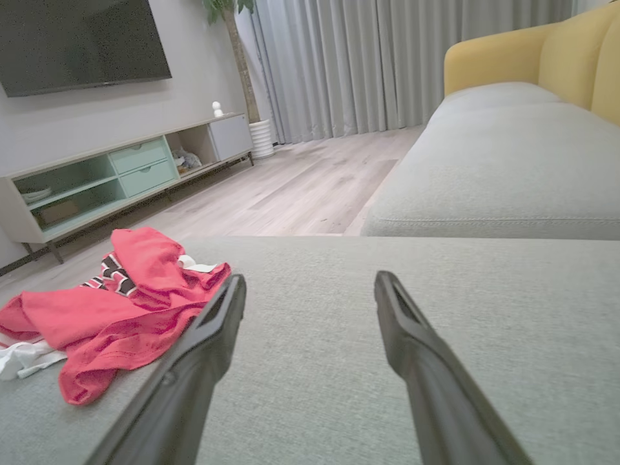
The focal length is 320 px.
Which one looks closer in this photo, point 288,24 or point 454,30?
point 454,30

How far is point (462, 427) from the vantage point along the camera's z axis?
0.056 metres

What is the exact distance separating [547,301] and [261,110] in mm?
4042

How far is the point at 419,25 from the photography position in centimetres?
313.3

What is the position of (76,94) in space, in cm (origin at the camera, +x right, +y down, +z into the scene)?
(-150.4, -88.9, 206.8)

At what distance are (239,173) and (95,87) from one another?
1249 millimetres

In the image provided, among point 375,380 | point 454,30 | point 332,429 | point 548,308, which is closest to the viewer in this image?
point 332,429

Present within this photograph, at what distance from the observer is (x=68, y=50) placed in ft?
6.391

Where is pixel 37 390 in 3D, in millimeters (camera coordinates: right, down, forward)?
(-256, 148, 277)

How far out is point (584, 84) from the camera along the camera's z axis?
4.086 ft

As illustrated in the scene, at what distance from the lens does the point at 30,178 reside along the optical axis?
1.753 metres

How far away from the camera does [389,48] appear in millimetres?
3312

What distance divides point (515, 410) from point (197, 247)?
0.482 meters

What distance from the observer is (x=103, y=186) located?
6.788ft

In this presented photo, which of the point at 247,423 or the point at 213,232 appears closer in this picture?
the point at 247,423

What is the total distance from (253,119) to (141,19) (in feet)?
4.216

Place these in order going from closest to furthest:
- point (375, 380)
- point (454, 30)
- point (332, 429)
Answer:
point (332, 429) → point (375, 380) → point (454, 30)

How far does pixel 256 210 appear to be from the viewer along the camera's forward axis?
1.895m

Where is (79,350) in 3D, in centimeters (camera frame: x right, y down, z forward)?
(-20.5, 10.5, 27.0)

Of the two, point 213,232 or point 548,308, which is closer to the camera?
point 548,308

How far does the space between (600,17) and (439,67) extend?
2177 mm

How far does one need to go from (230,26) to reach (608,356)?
3676 mm

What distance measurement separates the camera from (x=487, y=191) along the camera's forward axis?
0.552 m
